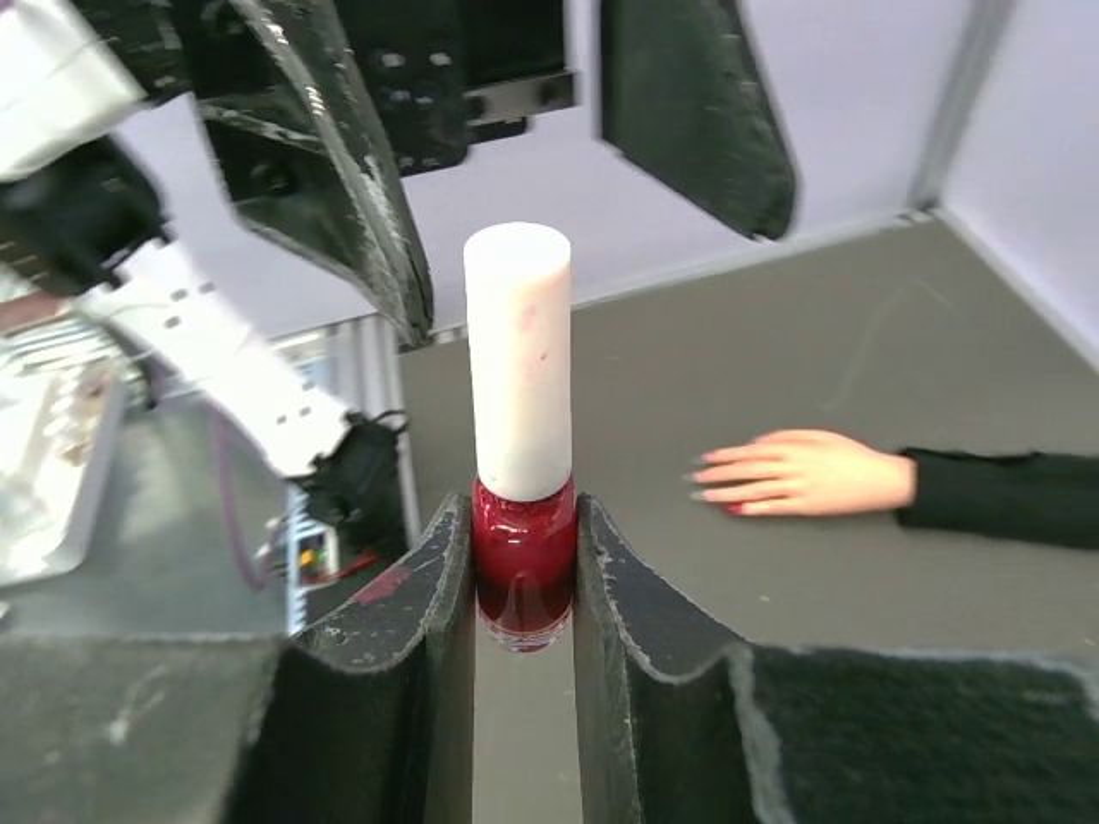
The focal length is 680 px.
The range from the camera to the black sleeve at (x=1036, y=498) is 557 millimeters.
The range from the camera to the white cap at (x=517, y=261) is 90 millimeters.
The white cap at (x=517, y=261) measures 15 millimeters across.
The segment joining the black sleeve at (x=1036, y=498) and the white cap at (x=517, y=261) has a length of 630 millimeters.
